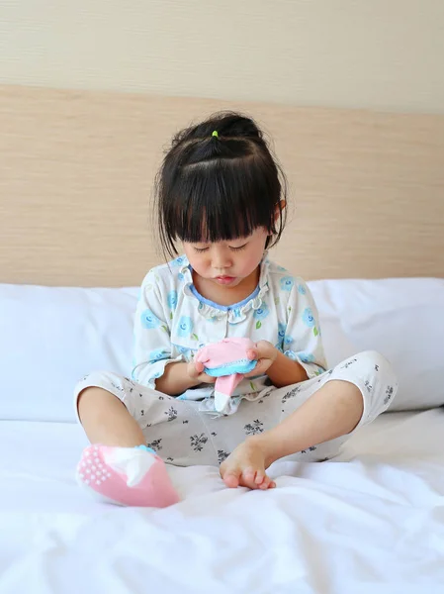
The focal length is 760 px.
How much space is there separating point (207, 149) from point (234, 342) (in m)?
0.31

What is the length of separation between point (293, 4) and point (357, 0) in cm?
16

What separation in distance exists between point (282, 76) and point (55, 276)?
72 cm

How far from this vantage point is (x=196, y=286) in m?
1.33

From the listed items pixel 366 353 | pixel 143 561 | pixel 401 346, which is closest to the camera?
pixel 143 561

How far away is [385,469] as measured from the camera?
3.61 feet

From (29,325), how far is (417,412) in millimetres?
808

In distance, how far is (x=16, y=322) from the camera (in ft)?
4.87

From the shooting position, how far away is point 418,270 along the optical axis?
1.94 m

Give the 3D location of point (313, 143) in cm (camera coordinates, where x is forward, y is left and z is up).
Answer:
(184, -22, 37)

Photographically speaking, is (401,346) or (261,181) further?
(401,346)

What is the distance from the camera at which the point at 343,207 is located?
73.8 inches

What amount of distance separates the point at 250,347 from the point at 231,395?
14 centimetres

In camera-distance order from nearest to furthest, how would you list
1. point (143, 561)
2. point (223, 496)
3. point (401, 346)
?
1. point (143, 561)
2. point (223, 496)
3. point (401, 346)

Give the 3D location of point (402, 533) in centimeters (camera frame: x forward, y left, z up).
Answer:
(88, -21, -27)

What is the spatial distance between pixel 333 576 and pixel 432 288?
1026 mm

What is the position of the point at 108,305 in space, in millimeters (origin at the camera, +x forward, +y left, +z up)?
(1562, 233, -17)

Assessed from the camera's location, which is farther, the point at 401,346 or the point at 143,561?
the point at 401,346

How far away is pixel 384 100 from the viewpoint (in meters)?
1.91

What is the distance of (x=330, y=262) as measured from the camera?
188 cm

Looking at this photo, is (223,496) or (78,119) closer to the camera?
(223,496)

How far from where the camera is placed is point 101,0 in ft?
5.69

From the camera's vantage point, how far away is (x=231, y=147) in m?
1.21
